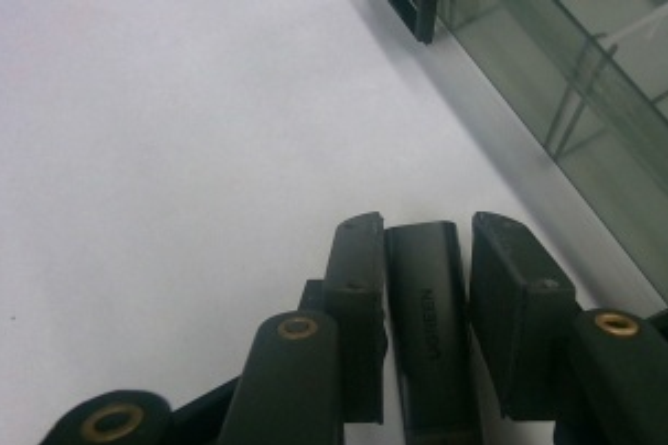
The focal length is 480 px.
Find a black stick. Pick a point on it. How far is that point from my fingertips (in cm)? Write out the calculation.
Where the fingertips would meet: pixel (431, 300), depth: about 11.2 cm
Black stick: pixel (433, 364), depth: about 9.7 cm
Forward = object depth - fingertip depth = 9.7 - 11.2 = -1.5 cm
Right of the fingertips: about -0.1 cm
Down from the fingertips: about 1.2 cm
Straight-line distance = sqrt(forward^2 + right^2 + down^2) = sqrt((-1.5)^2 + (-0.1)^2 + 1.2^2) = 1.9 cm
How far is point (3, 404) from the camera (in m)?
0.115
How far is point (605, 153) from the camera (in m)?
0.096
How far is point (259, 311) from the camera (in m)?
0.117
